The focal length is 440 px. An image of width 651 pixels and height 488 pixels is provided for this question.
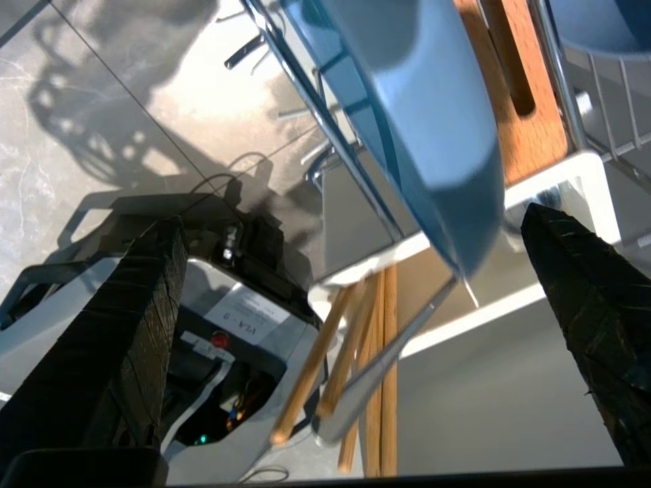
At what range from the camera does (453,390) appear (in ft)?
0.84

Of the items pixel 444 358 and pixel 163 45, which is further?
pixel 163 45

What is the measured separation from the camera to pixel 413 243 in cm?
20.4

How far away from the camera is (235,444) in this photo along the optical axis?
885mm

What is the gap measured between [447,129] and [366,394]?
14.2cm

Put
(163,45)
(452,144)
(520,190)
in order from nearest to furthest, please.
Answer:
(452,144), (520,190), (163,45)

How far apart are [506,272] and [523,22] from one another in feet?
0.39

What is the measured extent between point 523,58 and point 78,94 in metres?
0.79

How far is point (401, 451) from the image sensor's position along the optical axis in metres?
0.25

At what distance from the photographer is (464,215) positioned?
0.341 feet

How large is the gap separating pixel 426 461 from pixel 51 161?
2.810 feet

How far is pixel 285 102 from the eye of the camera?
773 mm

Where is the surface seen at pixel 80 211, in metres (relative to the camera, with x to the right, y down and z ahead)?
(-0.494, -0.065, 0.887)

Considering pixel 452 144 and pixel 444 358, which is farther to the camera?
pixel 444 358

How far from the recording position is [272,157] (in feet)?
2.73

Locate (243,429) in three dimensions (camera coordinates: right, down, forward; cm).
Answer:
(-16.3, 36.8, 87.2)

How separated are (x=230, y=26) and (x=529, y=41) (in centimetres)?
64.4

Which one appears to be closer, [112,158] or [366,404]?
[366,404]

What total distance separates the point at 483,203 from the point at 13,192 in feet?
3.28

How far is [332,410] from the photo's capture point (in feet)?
0.65

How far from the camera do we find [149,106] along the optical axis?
764mm

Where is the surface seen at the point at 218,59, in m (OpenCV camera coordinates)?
(-0.176, -0.303, 0.726)

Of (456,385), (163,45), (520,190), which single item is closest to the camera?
(520,190)
